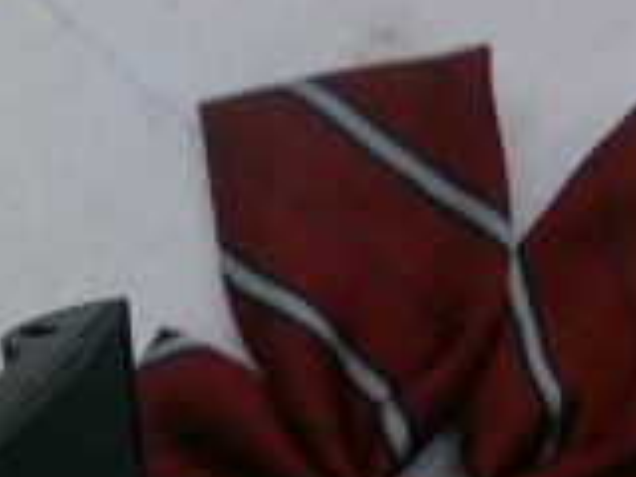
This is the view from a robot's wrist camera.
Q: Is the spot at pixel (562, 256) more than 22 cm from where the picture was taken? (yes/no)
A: No
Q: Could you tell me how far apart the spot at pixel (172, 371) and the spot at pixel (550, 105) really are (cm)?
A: 9.5 cm
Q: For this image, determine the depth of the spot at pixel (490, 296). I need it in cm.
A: 15.7 cm
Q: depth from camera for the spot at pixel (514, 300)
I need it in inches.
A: 6.2 in
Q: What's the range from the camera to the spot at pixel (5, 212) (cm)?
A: 20.0 cm
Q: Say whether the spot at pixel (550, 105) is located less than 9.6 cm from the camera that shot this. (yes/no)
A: No
